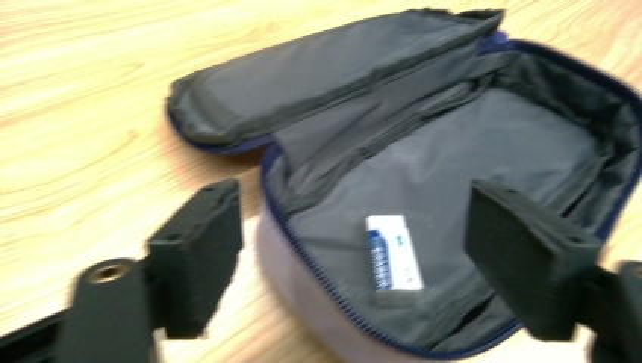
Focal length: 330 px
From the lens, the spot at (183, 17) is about 0.27 meters away.
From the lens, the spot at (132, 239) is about 0.16 meters away.
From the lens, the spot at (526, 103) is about 0.23 meters away.
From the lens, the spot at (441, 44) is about 0.19 meters away.
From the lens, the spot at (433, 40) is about 0.20 meters away.
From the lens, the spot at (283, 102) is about 0.16 meters away.
